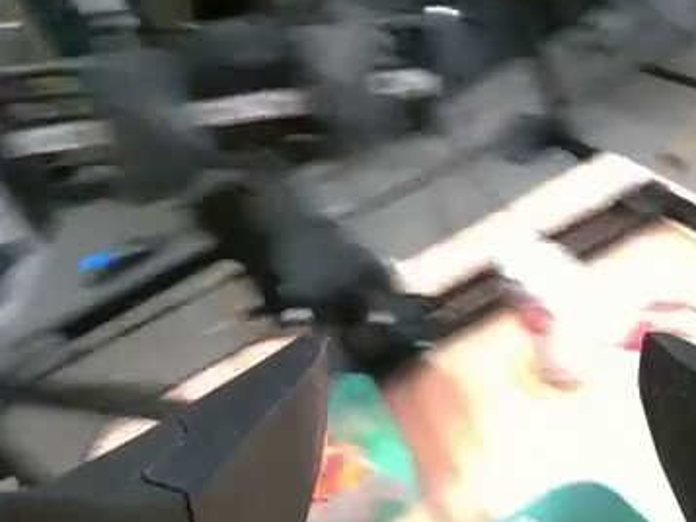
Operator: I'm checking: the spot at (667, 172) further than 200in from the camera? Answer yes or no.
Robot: no
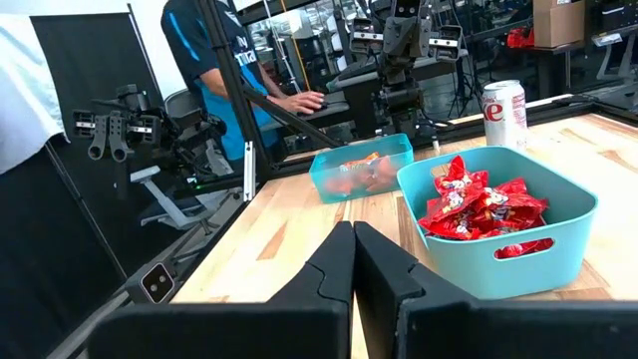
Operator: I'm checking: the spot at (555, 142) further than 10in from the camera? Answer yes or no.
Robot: yes
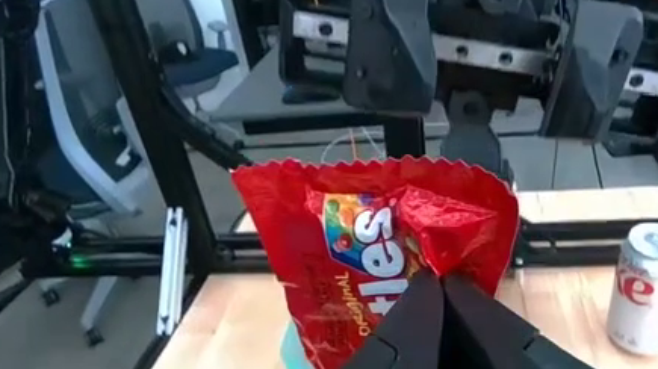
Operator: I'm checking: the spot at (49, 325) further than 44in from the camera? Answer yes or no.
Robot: yes
